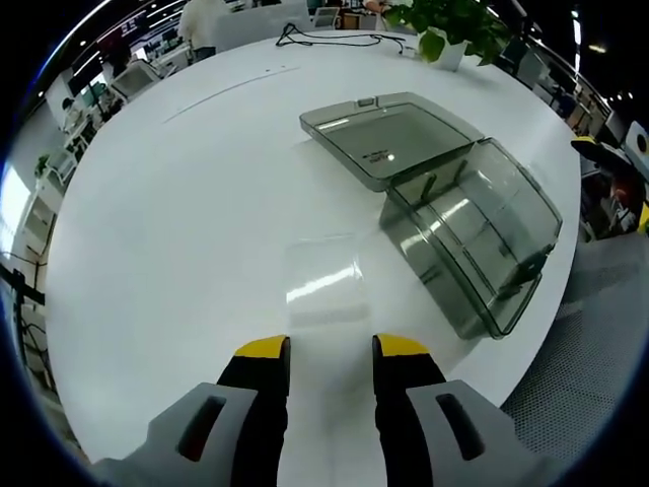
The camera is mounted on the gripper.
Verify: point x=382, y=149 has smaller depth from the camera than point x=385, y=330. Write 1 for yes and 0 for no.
0
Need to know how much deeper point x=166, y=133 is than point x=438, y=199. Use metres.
0.070 m
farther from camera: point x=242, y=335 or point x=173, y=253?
Point x=173, y=253
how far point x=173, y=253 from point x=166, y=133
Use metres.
0.250 m
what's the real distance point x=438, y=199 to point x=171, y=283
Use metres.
0.241 m
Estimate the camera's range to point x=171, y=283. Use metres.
0.138 m
